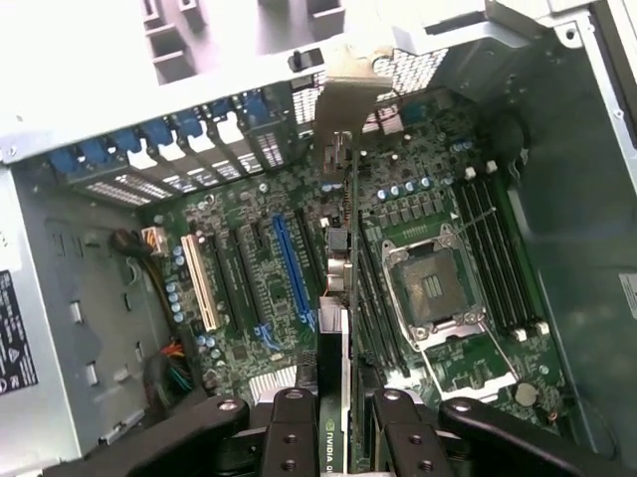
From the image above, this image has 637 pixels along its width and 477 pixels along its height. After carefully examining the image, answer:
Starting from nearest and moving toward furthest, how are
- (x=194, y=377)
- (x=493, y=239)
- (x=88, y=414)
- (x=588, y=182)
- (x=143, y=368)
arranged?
1. (x=88, y=414)
2. (x=588, y=182)
3. (x=143, y=368)
4. (x=194, y=377)
5. (x=493, y=239)

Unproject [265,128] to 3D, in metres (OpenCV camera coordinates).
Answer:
(-0.034, -0.075, 0.256)

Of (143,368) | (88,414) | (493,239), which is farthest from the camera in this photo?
(493,239)

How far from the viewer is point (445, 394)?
0.34 meters

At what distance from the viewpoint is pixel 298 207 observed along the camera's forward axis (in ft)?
1.18

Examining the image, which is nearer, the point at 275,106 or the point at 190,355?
the point at 275,106

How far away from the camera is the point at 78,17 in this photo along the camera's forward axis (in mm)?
388

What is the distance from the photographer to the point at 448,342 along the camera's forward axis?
13.64 inches

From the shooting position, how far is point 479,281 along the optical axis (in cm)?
35.1

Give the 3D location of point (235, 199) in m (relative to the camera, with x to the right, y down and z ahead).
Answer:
(-0.075, -0.040, 0.360)

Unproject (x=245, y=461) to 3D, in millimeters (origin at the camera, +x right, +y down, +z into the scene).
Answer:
(-17, 53, 94)

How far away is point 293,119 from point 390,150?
102mm

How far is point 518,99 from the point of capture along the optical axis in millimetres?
299

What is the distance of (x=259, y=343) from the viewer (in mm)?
349

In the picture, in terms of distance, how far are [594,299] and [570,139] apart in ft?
0.39

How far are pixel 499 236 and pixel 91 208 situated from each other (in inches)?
13.23

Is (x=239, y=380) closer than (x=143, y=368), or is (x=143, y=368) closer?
(x=143, y=368)

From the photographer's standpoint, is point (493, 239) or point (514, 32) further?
point (493, 239)

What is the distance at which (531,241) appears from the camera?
34.3 cm

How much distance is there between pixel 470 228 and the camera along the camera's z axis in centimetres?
35.1

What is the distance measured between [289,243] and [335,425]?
0.759 ft

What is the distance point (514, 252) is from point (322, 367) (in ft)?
0.91

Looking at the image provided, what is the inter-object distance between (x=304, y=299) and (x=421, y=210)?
13.3cm
